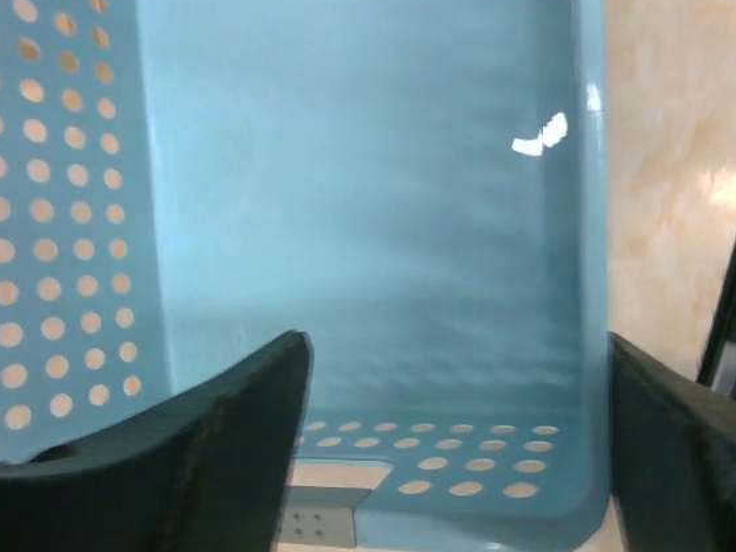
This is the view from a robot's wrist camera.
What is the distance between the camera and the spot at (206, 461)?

Its depth is about 3.7in.

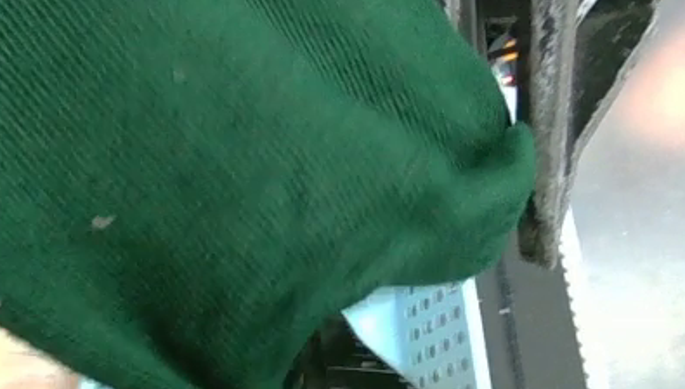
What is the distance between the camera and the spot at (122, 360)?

Its depth is about 3.0in.

